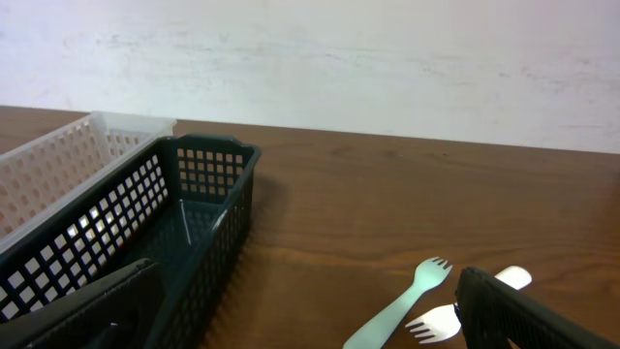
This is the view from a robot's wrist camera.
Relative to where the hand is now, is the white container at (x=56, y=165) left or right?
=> Left.
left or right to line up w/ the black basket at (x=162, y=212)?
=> Left.
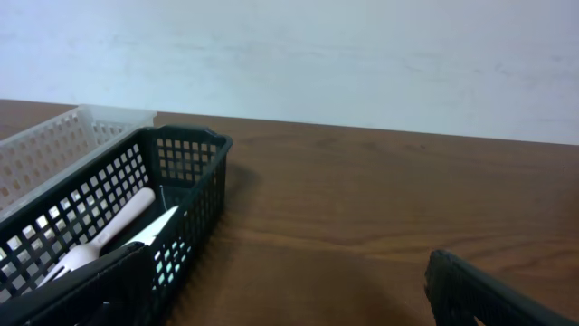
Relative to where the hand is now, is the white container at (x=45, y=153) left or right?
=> Left.
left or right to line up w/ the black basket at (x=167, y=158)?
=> Left.
